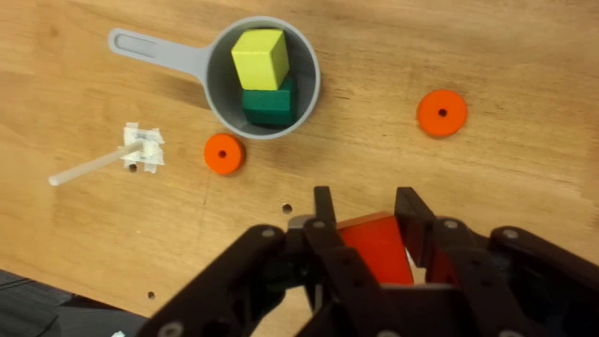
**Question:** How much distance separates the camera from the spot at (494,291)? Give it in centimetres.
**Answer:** 8.5 cm

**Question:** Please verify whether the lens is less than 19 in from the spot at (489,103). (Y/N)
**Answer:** Y

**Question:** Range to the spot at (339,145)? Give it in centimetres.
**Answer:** 30.1 cm

